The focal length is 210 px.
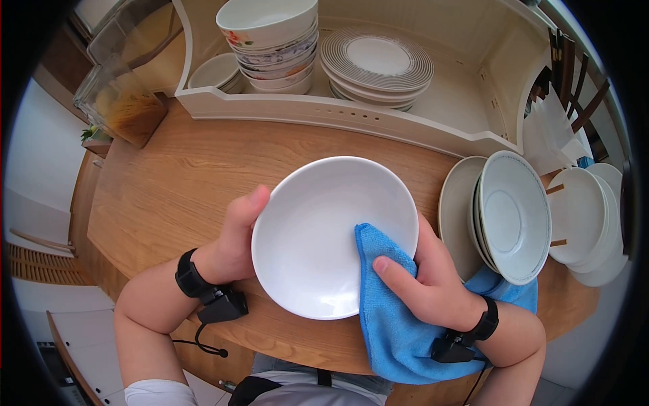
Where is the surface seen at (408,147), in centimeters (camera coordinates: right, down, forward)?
(12.8, -8.8, 27.8)

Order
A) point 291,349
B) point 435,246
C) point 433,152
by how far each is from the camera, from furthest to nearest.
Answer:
1. point 433,152
2. point 291,349
3. point 435,246

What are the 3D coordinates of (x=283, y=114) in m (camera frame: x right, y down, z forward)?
(-0.056, -0.135, 0.278)

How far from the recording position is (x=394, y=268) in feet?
0.578

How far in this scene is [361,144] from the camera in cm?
28.2

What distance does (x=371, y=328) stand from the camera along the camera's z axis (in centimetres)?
18.3

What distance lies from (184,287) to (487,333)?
35.9 centimetres

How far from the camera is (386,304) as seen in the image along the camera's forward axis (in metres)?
0.176

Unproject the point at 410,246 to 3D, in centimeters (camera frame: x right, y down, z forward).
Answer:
(8.5, 3.7, 18.5)

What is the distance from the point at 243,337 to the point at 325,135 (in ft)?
1.013

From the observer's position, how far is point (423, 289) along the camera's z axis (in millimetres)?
158

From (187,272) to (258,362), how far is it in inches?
16.57

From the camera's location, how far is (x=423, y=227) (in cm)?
18.2

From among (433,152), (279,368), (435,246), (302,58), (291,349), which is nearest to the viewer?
(435,246)

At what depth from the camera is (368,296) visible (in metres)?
0.184

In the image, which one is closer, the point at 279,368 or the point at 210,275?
the point at 210,275

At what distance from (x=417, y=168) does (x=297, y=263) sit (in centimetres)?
21.6

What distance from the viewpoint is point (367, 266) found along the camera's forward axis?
198 millimetres

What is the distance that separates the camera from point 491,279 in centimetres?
19.3

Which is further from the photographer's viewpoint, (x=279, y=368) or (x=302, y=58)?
(x=279, y=368)

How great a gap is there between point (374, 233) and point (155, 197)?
0.356 meters

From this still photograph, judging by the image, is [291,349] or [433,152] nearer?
[291,349]

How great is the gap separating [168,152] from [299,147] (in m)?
0.254
